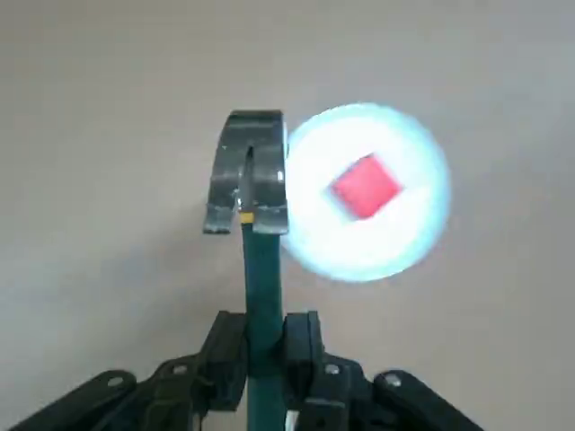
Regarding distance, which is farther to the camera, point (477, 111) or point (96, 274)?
point (477, 111)

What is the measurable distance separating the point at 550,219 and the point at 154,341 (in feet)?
1.529

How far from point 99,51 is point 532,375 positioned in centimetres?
59.8

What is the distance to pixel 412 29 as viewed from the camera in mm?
386

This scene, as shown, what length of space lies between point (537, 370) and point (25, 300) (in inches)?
22.32

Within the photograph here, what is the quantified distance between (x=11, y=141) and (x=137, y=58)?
15.1 cm

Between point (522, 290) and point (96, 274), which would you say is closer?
point (96, 274)

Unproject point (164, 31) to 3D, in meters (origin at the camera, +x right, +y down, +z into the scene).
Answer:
(-0.131, -0.196, 0.361)

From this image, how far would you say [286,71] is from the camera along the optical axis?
14.70 inches

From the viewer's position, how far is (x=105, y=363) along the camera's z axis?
1.167 ft

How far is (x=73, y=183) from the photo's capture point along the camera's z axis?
353mm

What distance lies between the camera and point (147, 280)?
14.17 inches

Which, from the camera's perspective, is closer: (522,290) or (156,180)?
(156,180)

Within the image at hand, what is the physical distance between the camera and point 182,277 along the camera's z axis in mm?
363

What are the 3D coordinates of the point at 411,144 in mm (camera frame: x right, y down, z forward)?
(133, -82, 378)

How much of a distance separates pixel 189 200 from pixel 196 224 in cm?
2.6

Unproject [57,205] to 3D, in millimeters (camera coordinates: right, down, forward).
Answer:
(-237, -14, 351)

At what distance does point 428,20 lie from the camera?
0.388 metres

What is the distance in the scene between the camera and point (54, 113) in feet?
1.151

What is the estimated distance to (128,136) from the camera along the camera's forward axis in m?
0.358

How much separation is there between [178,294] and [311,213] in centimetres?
16.4
